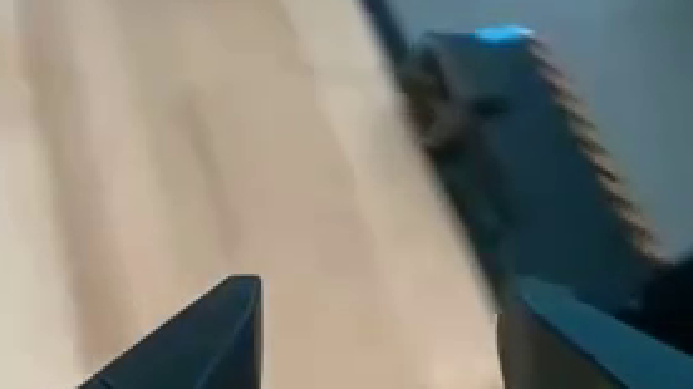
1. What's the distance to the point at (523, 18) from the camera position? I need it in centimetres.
180.4
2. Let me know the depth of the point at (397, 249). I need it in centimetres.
40.0
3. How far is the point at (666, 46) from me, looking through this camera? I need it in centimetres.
188.2
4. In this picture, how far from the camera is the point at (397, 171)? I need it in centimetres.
42.4
